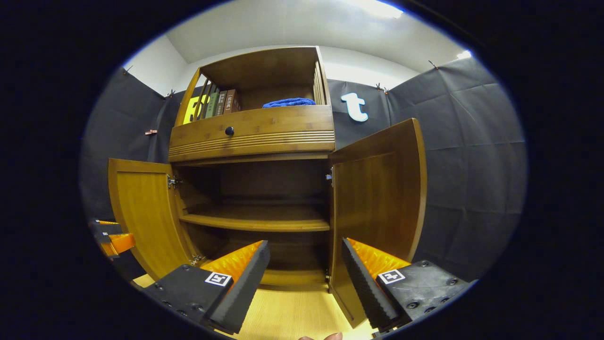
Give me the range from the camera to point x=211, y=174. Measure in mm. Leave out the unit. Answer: 605
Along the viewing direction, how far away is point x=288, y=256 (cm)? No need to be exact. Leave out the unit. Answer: 59
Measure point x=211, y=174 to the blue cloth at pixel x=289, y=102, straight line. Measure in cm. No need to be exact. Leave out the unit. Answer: 49
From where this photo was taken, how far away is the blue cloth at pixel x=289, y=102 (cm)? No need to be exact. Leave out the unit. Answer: 45
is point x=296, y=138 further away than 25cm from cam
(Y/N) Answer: Y
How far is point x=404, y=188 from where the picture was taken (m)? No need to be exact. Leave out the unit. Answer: 0.12
